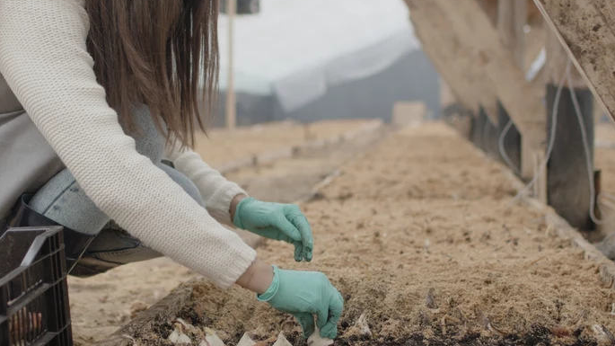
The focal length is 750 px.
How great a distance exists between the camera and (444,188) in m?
4.58

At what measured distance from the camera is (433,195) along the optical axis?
4.24m

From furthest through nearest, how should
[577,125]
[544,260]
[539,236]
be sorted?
[577,125] > [539,236] > [544,260]

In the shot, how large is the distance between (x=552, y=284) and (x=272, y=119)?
19464 mm

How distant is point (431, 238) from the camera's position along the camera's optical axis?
2.77 metres

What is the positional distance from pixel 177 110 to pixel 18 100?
1.13ft

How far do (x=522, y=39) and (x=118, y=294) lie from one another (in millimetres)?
3106

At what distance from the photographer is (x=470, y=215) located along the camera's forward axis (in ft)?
11.1

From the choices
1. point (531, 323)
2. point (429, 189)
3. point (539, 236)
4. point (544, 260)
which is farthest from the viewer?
point (429, 189)

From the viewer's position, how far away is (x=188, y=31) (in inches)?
71.7

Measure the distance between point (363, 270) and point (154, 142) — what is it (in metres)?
0.77

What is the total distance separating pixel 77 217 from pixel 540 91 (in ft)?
9.65

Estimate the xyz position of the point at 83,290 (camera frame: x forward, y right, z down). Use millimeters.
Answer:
(2544, -775, 407)

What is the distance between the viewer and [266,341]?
1.66 m

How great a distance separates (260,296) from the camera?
4.79 ft

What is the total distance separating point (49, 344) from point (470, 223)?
6.84 feet

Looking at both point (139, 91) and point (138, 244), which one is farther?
point (138, 244)

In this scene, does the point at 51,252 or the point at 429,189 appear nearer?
the point at 51,252

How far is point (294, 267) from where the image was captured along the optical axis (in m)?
2.26

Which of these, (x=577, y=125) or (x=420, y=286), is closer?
(x=420, y=286)

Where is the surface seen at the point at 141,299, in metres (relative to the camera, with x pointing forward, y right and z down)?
(2.39, -0.54, 0.41)

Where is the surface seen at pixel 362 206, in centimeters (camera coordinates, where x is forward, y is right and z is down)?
(380, 28, 17)

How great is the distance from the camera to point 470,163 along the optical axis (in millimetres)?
6595
